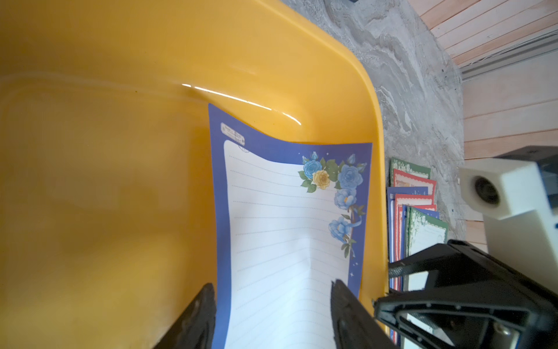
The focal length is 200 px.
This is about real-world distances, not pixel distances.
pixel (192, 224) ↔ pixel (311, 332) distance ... 14 centimeters.
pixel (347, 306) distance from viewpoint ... 7 centimeters.
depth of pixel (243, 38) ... 10 centimeters.
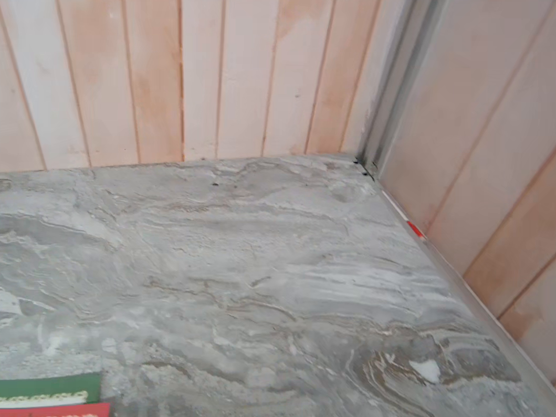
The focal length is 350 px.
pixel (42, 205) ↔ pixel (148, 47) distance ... 22 centimeters.
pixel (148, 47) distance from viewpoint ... 41 centimeters.
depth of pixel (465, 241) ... 42 centimeters.
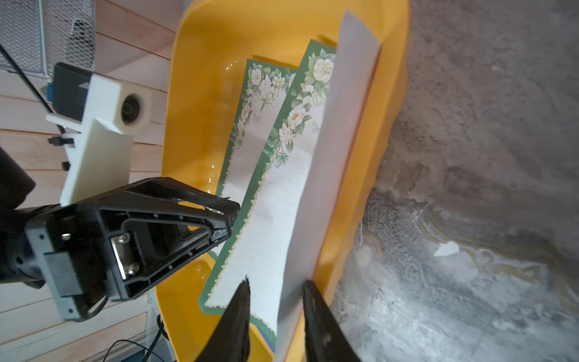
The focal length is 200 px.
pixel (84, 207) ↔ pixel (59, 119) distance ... 6 centimeters.
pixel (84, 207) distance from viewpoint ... 12 centimeters.
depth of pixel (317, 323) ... 8 centimeters.
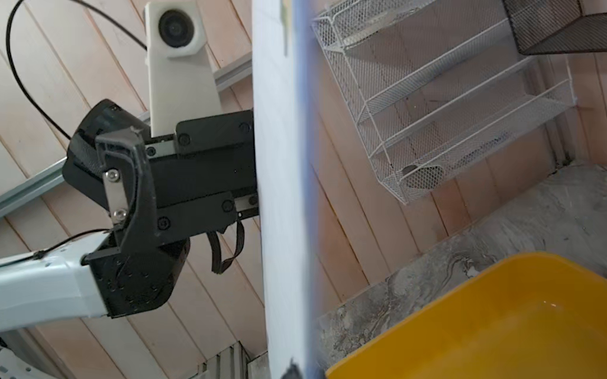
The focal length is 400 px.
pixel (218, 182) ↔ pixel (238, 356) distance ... 60 centimeters.
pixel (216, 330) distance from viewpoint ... 76 centimeters.
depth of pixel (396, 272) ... 74 centimeters.
